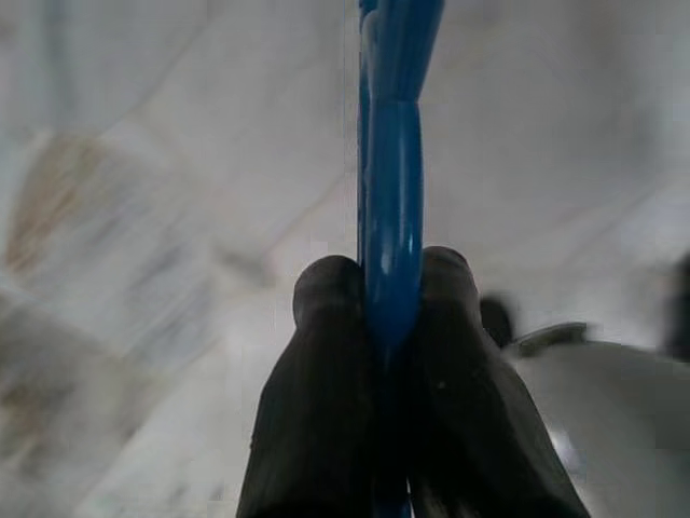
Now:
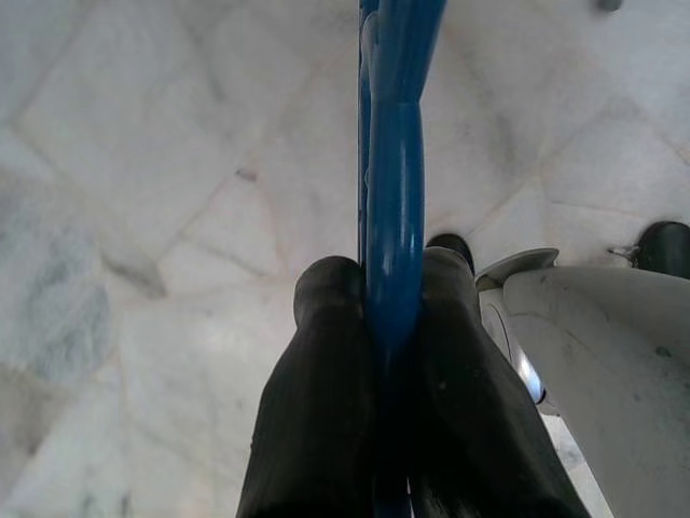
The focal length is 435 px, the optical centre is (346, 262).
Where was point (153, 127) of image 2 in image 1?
[276, 115]
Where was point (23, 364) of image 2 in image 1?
[125, 349]
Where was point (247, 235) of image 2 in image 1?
hidden
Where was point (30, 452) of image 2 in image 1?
[127, 437]
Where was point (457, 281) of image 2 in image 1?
on the gripper
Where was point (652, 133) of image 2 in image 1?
out of view
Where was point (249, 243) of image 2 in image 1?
hidden
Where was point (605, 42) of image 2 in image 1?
out of view
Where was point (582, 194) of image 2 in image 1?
out of view
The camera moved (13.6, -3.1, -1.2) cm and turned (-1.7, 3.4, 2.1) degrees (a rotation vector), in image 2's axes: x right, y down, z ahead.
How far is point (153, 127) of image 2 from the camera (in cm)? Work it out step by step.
Same point in image 1: (276, 115)
Lens distortion: small
Corrected for the turn = (276, 115) rotated by (1.7, -3.4, -2.1) degrees = (243, 102)
Shift in x = 243 − 153 = 90 px
Pixels from centre = 243 − 346 = -103 px
Depth = (focal length × move right − pixels from centre × move ahead) ÷ shift = (435 × 13.6 − (-103) × (-1.2)) ÷ 90 = (5916 − 123.6) ÷ 90 = 5792.4 ÷ 90 = 64.4 cm
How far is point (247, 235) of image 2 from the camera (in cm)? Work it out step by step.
Same point in image 1: hidden, so can't triangulate
Depth ≈ 65.5 cm
